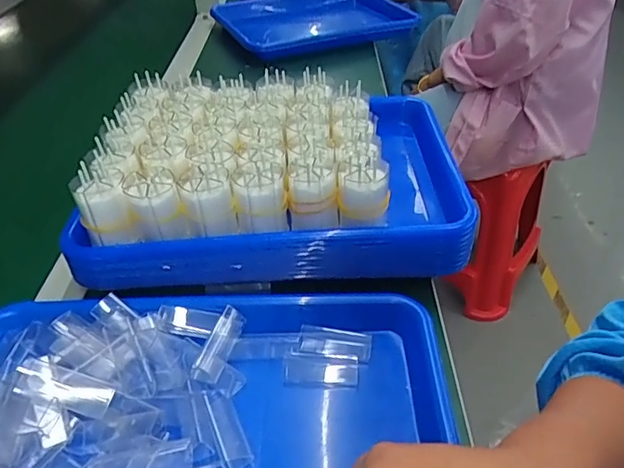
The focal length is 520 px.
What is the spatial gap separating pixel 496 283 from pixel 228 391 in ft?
3.538

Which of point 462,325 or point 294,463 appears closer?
point 294,463

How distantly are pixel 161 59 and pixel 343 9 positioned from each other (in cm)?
37.2

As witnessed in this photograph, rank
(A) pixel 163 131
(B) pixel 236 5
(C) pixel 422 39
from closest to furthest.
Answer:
(A) pixel 163 131
(B) pixel 236 5
(C) pixel 422 39

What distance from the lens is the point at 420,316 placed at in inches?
15.76

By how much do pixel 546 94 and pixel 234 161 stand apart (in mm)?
812

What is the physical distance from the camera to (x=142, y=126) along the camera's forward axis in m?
0.481

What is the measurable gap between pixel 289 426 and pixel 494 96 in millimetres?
854

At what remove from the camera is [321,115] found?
0.487 m

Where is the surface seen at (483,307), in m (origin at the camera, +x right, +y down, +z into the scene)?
(0.447, 0.191, 1.327)

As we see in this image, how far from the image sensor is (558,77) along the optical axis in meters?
0.991

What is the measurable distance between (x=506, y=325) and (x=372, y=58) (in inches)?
31.30

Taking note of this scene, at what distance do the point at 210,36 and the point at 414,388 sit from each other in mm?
790

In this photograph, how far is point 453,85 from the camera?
3.440ft

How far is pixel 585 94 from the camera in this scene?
1.037 meters

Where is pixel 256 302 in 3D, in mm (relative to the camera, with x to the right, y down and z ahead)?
(-43, 53, 405)

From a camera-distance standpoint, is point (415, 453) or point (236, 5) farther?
point (236, 5)

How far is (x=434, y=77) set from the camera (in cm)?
113.8

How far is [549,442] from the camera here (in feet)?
0.799

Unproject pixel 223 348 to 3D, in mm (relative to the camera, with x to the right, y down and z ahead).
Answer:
(-65, 84, 388)

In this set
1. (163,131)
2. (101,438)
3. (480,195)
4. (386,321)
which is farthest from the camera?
(480,195)

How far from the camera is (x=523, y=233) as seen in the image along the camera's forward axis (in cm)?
130.8

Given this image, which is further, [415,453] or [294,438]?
[294,438]
